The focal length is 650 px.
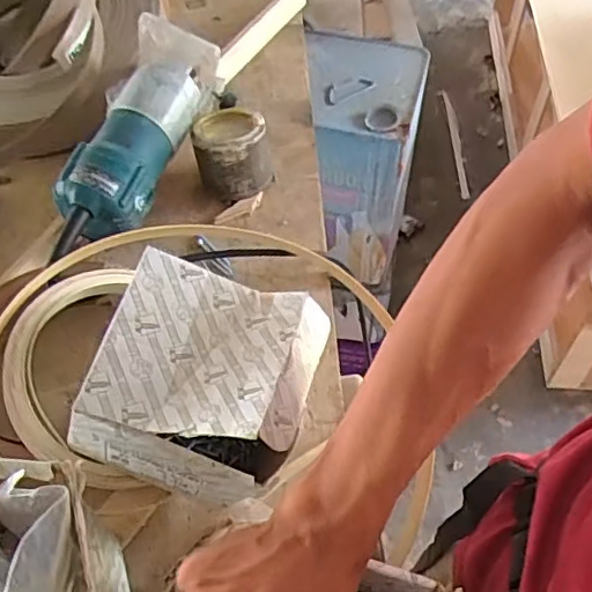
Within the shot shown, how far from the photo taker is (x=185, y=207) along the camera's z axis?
67.8 cm

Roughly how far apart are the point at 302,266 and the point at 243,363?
236 mm

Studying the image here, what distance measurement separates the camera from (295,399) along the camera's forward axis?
387 mm

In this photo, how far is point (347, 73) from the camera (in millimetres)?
1069

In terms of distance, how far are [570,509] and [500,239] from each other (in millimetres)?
159

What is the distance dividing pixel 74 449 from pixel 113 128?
30.3 centimetres

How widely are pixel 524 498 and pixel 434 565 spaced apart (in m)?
0.19

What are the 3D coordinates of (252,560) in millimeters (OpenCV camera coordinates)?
(-22, 136, 321)

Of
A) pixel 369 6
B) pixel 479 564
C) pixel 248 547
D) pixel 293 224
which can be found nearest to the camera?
pixel 248 547

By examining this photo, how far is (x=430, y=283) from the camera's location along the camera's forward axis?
1.168ft

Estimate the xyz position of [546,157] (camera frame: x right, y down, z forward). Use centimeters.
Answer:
(13.3, -7.2, 35.3)

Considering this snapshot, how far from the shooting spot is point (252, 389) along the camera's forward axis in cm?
38.1

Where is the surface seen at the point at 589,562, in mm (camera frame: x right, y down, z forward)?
(153, 138, 318)

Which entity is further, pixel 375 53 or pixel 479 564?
pixel 375 53

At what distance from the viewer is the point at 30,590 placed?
0.31 meters

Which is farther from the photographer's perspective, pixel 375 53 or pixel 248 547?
pixel 375 53

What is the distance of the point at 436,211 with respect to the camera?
1.82 metres

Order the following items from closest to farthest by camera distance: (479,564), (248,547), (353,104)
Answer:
(248,547), (479,564), (353,104)

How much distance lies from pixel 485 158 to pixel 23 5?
54.01 inches

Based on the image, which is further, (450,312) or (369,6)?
(369,6)

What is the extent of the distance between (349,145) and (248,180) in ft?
1.15

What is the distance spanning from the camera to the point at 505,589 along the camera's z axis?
15.95 inches

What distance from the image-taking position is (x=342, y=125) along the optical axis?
0.99 m
